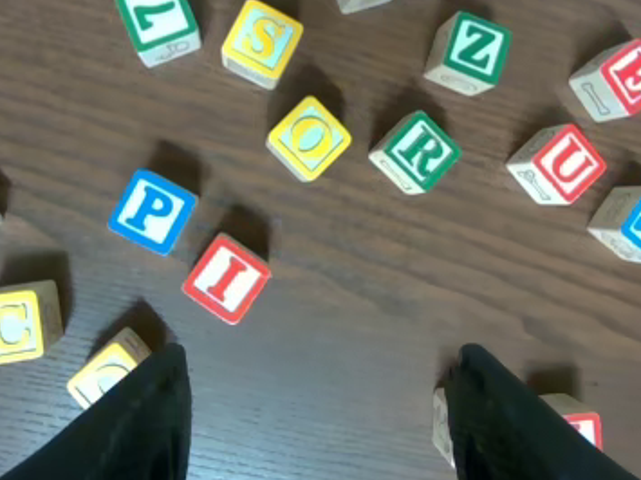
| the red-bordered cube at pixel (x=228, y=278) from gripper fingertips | 17.6 cm |
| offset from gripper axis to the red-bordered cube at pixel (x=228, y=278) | left 3.9 cm, down 8.8 cm |
